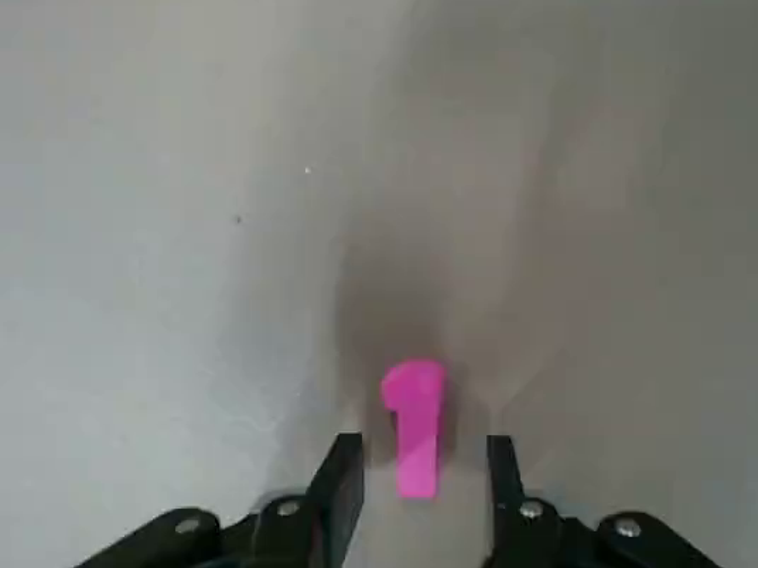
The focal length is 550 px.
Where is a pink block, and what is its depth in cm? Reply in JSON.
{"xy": [413, 383], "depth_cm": 14.9}
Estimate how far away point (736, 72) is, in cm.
13.8
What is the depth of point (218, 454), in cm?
16.9
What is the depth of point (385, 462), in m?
0.166
